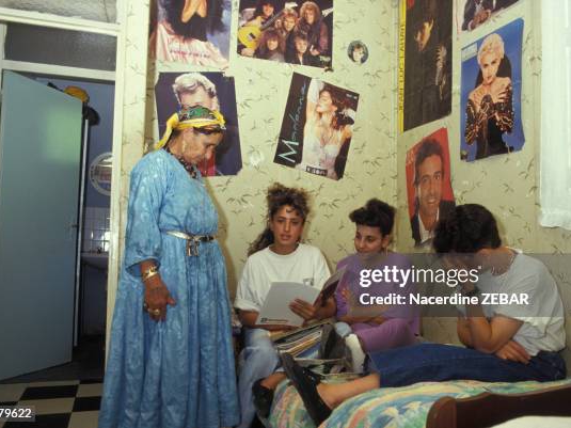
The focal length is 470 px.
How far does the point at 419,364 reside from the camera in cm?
140

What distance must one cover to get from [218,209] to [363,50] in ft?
4.39

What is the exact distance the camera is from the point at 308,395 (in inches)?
55.7

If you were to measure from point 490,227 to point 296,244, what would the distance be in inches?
42.4

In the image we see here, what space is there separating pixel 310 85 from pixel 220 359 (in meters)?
1.68

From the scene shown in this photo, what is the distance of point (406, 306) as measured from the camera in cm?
215

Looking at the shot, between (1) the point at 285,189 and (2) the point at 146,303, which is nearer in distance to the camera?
(2) the point at 146,303

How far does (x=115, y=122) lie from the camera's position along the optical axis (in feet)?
7.65

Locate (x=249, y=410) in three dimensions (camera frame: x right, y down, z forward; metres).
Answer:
(-0.15, 0.82, 1.95)

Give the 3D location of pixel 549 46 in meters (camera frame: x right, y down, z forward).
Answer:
(0.90, -0.57, 1.59)

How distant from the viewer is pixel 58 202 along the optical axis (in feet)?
10.9

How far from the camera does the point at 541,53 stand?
1702mm

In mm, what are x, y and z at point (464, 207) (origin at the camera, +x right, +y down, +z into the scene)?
(610, -22, 1595)

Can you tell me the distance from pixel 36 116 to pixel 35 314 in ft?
4.34

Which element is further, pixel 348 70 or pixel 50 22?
pixel 348 70

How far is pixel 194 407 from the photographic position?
1813 millimetres

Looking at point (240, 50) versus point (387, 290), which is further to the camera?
point (240, 50)

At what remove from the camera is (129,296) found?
1811 mm

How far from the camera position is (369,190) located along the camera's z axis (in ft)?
9.52

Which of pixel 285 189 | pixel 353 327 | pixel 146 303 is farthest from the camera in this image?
pixel 285 189

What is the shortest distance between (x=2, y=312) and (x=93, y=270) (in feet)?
4.83

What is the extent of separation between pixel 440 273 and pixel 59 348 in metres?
2.62

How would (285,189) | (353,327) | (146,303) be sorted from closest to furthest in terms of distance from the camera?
(146,303) → (353,327) → (285,189)
